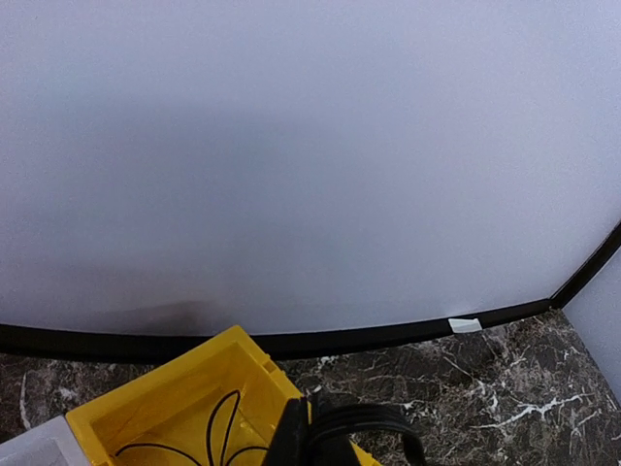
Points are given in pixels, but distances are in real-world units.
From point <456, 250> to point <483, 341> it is 16.7 cm.
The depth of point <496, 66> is 17.6 cm.
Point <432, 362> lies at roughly 32.9 cm from the camera.
